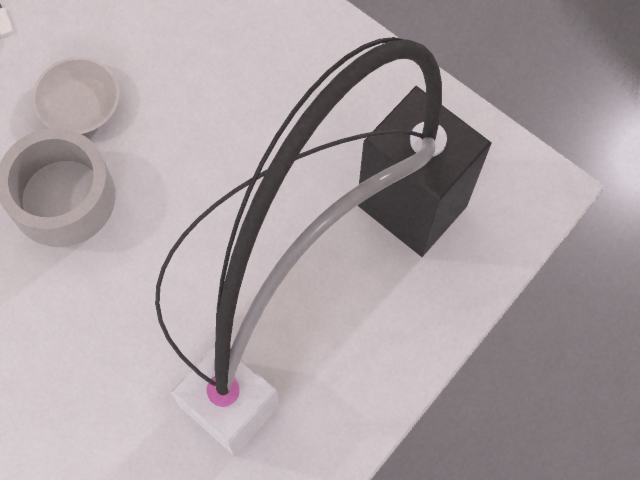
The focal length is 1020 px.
- which of the spot at pixel (505, 95) and the spot at pixel (95, 173) does the camera see from farther away
Reply in plain English.
- The spot at pixel (505, 95) is deeper.
- Report the depth value at the bowl @ (75, 95). [cm] Reply in plain English.
- Maybe 98.3 centimeters.
- Compute the depth of the spot at pixel (61, 427) in camera coordinates. [cm] Reply in plain English.
- I'd say 87.8 centimeters.
- how far apart the spot at pixel (540, 153) and the bowl @ (75, 95)
[cm] Reply in plain English.
- Best guess: 45.1 centimeters.
- How far into the scene is the spot at pixel (251, 319), counting from the camera (cm)? Reply in plain English.
- Its depth is about 71.0 centimeters.
- what depth is the spot at pixel (463, 140) at
[cm] Reply in plain English.
- Its depth is about 81.6 centimeters.
